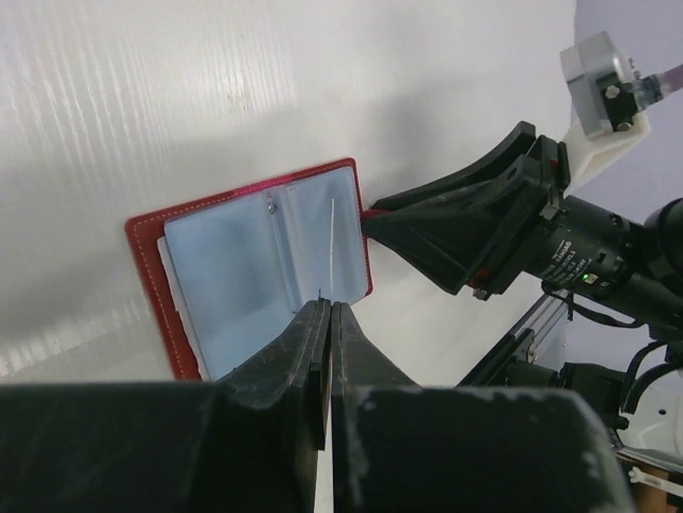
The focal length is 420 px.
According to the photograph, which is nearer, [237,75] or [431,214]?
[237,75]

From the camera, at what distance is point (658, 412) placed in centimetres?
43.5

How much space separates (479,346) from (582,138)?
0.332 metres

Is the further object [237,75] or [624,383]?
[624,383]

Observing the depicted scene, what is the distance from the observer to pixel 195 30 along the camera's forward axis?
0.203m

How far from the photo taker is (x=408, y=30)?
0.324 metres

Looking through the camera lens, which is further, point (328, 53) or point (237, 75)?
point (328, 53)

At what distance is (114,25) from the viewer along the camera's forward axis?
177mm

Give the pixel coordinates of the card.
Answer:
(332,241)

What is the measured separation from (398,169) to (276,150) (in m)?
0.124

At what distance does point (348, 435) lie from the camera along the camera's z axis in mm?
32

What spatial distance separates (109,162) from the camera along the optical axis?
0.183 metres

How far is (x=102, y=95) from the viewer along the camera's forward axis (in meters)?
0.178

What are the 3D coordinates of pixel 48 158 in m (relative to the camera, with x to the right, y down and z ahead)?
(-0.120, -0.041, 0.166)

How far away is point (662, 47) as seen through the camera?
0.582 meters

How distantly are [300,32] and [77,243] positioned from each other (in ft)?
0.565

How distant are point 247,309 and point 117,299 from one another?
6.6 cm

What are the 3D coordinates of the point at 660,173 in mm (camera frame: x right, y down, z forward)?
(477, -132, 627)
